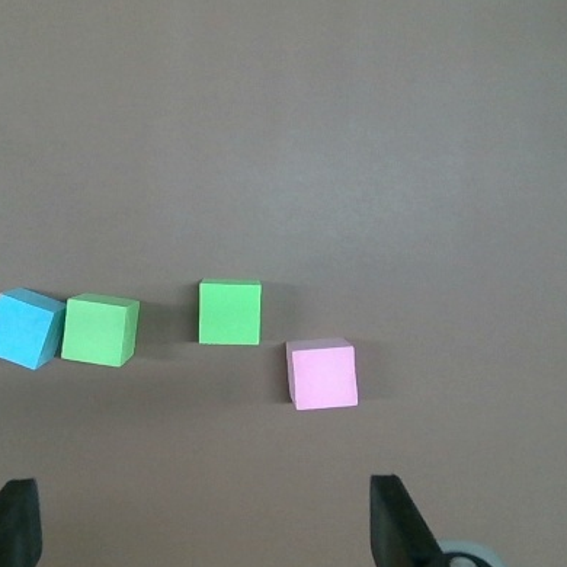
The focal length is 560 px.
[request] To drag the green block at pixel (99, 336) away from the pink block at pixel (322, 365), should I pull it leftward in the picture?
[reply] Yes
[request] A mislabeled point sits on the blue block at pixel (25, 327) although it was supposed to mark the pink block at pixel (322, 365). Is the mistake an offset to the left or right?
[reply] Left
